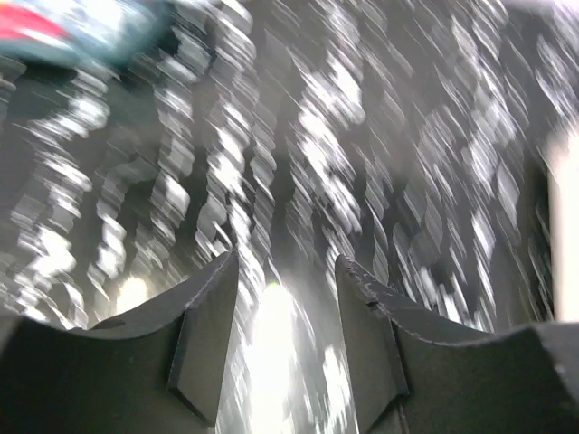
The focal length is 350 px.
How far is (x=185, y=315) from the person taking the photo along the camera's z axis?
0.08 meters

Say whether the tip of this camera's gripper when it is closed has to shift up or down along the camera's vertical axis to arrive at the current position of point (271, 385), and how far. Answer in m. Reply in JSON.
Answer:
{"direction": "down", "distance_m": 0.154}

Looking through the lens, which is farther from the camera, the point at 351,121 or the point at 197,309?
the point at 351,121

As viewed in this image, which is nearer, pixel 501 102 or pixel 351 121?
pixel 351 121

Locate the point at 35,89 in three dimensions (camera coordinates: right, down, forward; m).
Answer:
(-0.261, -0.134, 0.357)

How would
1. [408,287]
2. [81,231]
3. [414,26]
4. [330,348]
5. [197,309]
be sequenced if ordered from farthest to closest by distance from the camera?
[414,26]
[408,287]
[330,348]
[81,231]
[197,309]

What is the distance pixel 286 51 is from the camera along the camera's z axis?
41.5 cm

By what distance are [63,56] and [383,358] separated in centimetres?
41.4

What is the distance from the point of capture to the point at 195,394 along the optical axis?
0.09 metres

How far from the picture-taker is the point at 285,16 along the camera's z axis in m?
0.42

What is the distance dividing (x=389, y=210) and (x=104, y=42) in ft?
1.14

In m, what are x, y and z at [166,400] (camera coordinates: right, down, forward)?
(-0.024, 0.035, 0.067)

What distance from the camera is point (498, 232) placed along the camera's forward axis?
17.34 inches

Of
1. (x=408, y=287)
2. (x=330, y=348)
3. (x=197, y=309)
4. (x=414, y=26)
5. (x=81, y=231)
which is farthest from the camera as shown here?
(x=414, y=26)

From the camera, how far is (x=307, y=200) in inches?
15.67

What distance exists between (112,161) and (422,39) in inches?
15.96

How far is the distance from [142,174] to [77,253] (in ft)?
0.33

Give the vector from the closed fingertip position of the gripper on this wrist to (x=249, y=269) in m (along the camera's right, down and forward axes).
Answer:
(-0.042, 0.034, 0.227)

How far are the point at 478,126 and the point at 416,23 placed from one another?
15.5 centimetres

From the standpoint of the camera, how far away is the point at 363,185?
413 millimetres

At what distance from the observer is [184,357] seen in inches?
2.99

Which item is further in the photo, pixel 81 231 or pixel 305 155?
pixel 305 155

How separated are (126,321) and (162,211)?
30.9 cm

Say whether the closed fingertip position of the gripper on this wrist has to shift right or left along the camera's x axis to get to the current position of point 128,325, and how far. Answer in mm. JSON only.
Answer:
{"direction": "left", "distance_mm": 32}

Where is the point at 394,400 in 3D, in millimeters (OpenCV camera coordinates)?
(20, 35, 67)

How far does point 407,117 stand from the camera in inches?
17.13

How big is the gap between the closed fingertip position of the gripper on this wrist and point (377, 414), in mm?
77
